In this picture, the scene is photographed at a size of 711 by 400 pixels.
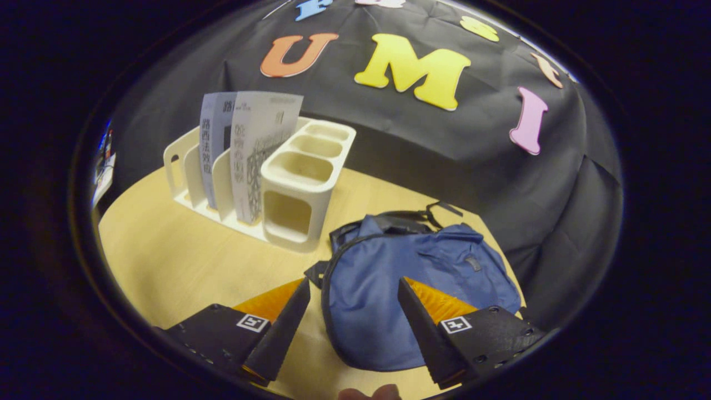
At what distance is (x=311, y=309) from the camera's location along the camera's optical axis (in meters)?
0.238

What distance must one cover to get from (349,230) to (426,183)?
45.6 centimetres

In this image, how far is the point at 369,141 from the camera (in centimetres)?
60.5

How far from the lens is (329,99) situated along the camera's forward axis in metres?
0.543

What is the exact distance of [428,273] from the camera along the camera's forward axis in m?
0.301

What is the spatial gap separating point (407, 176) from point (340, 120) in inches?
13.64

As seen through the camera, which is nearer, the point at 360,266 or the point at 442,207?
the point at 360,266

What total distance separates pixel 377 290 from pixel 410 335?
93 millimetres

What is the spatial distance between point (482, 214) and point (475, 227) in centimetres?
14.2

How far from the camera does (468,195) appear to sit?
62.4 centimetres

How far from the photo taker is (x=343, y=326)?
20.7cm

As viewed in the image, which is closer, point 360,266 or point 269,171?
point 269,171

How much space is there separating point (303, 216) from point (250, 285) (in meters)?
0.159

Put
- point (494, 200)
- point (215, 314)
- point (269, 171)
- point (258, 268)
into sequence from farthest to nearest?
1. point (494, 200)
2. point (258, 268)
3. point (269, 171)
4. point (215, 314)

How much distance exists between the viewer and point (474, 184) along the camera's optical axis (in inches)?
22.85

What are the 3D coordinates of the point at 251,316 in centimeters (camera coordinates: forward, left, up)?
(7.0, 5.2, -5.8)

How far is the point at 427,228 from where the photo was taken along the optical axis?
419 millimetres

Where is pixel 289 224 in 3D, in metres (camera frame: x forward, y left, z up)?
(0.305, 0.109, -0.014)

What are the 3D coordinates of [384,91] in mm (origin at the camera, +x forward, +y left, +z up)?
(486, -110, 492)

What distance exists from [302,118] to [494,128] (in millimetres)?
624

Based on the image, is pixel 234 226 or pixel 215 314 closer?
pixel 215 314

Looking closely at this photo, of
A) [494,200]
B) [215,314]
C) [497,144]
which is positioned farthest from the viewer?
[494,200]

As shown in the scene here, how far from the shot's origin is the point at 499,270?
30.9cm
